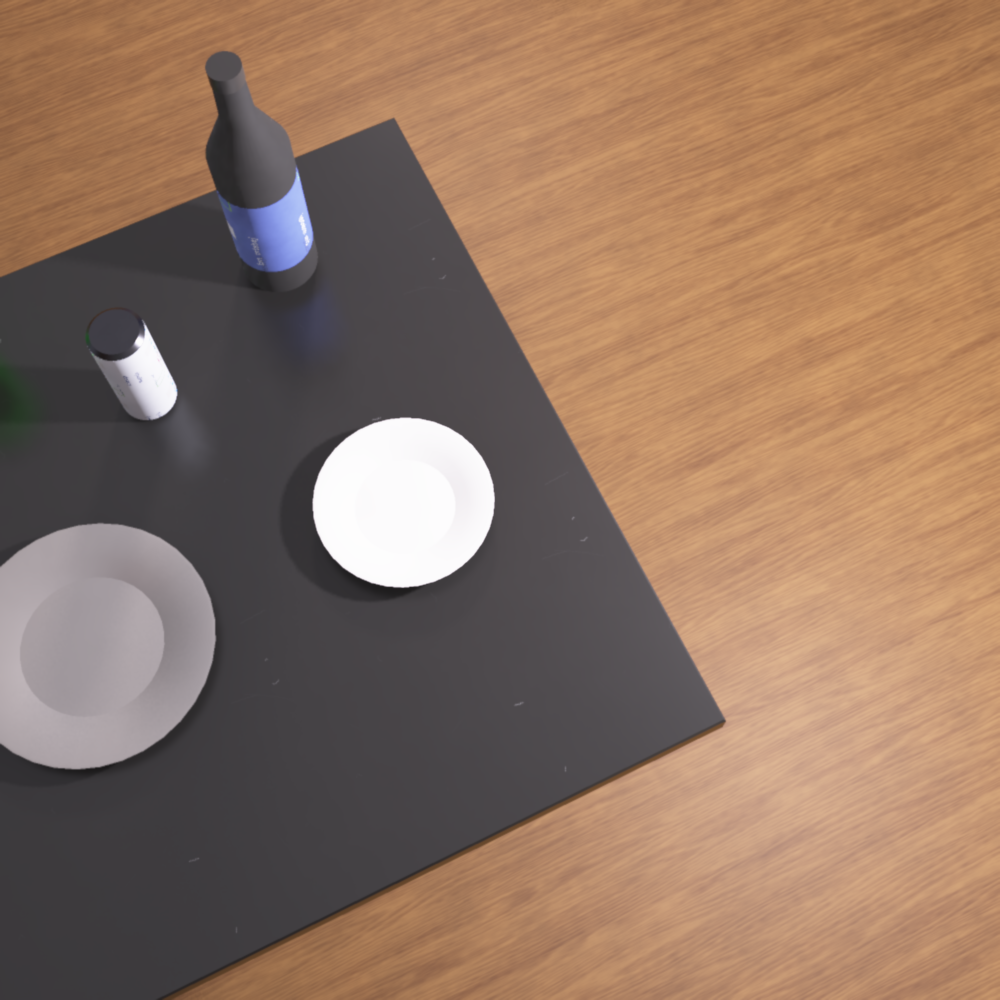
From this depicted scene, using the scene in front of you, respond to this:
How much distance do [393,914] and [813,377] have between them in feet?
3.23

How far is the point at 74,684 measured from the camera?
128.0cm

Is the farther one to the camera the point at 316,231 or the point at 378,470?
the point at 316,231

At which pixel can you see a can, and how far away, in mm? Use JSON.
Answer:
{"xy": [131, 363], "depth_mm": 1270}

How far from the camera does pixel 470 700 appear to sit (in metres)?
1.27

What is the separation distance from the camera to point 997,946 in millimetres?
1844

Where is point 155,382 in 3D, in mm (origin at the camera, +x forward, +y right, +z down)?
(1322, -318, -109)

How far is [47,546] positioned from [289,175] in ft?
1.33

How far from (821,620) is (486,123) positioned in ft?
3.15

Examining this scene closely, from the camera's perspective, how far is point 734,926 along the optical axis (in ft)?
6.09

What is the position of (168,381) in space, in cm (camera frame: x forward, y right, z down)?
(135.1, -31.3, -11.2)

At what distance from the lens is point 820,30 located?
2375mm

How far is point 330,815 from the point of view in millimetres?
1240

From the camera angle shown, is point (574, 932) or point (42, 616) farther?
point (574, 932)

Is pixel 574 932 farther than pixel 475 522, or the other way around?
pixel 574 932

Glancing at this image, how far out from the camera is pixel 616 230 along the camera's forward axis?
2.24 meters

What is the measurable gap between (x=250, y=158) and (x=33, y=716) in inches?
20.69

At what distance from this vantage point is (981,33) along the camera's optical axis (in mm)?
2369

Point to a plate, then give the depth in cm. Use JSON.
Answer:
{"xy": [403, 502], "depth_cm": 134.1}
